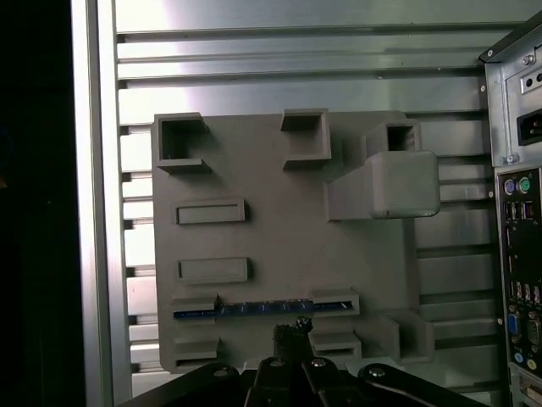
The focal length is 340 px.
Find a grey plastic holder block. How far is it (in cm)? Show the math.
Location: (206, 211)
Edge pixels: (172, 213), (243, 209)
Span in the image = √((243 − 172)² + (213 − 209)²) = 71 px
Real span ≈ 5.6 cm
Depth = focal length × real span ÷ span in the image = 340 × 5.6 ÷ 71 = 26.8 cm
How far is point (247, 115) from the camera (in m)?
0.279
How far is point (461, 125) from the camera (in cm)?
29.5
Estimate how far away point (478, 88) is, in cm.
29.7
